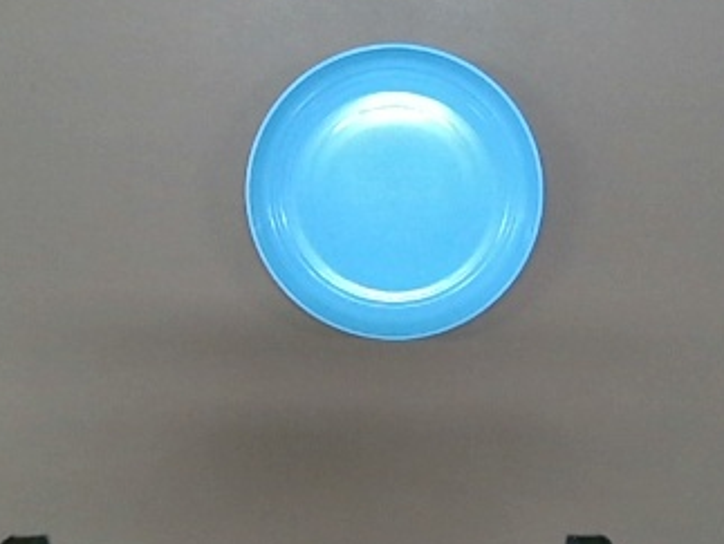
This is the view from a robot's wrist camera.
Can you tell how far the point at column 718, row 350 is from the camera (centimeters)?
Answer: 61 centimeters
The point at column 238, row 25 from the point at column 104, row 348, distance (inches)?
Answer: 10 inches
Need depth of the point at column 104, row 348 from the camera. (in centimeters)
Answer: 61 centimeters
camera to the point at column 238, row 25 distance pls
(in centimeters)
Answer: 58 centimeters
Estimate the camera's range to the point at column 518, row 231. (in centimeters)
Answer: 58 centimeters
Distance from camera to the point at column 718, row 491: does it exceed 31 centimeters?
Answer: yes
